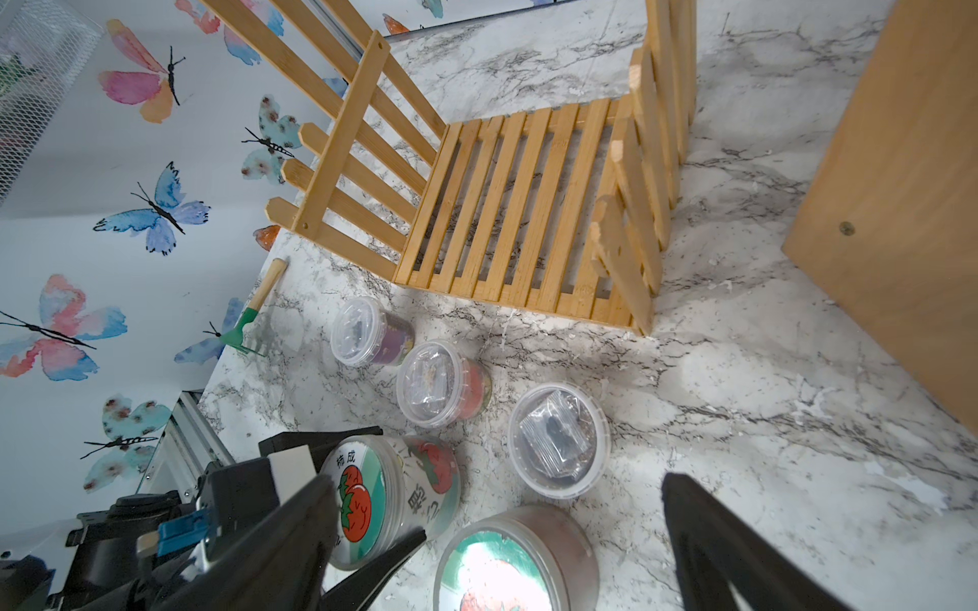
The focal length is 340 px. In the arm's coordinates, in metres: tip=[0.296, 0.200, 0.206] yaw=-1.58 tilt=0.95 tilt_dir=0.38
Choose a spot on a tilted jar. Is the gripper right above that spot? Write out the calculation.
Tilted jar: pixel (389, 492)
Going straight down, the gripper lands at: (601, 474)
Gap right in the picture ≈ -0.131 m
Gap up in the picture ≈ -0.012 m
Picture right, in the arm's axes = (cos(yaw), sin(yaw)) = (cos(-1.58), sin(-1.58)) = (-0.009, -1.000)
Picture up, in the arm's axes = (-sin(yaw), cos(yaw)) = (1.000, -0.009)
Move = gap right · picture right + gap up · picture up = -0.131 · (-0.009, -1.000) + (-0.012) · (1.000, -0.009) = (-0.011, 0.131) m
Target = tip + move = (0.296, 0.200) + (-0.011, 0.131) = (0.285, 0.331) m
Length of the move = √((-0.011)² + 0.131²) = 0.131 m
Lined up (within 0.02 m)? 0.131 ≥ 0.02, so no
